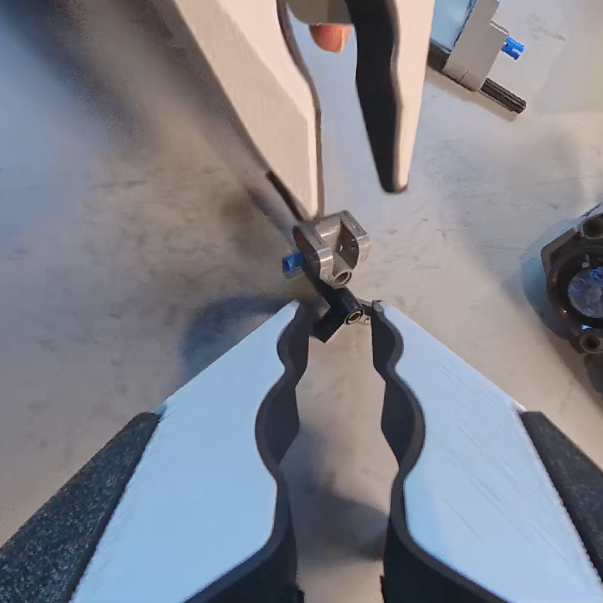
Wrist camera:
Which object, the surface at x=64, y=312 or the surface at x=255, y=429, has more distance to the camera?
the surface at x=64, y=312
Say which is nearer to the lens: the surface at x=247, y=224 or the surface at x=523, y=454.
the surface at x=523, y=454
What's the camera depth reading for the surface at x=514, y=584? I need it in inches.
~2.4 inches
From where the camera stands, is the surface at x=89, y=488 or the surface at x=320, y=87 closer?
the surface at x=89, y=488
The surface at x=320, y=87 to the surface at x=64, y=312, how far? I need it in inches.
~4.4 inches
